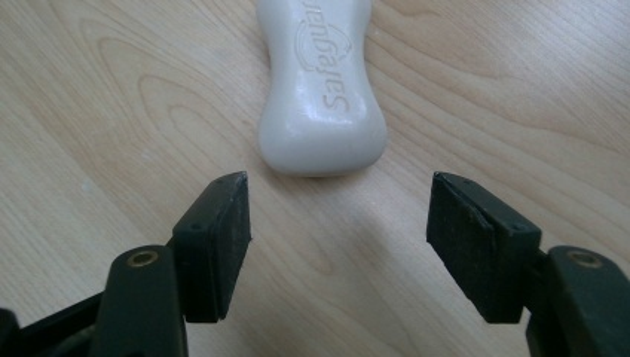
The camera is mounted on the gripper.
estimated depth of the point at [241, 336] - 5.0 inches
the point at [395, 206] depth (from camera) - 5.6 inches
lens-to-point at [24, 287] distance - 5.1 inches
more distant: the point at [345, 87] or the point at [419, 51] - the point at [419, 51]
3D distance between the point at [419, 51] and the point at [395, 206] - 3.1 inches
the point at [390, 330] depth from viewpoint - 5.1 inches
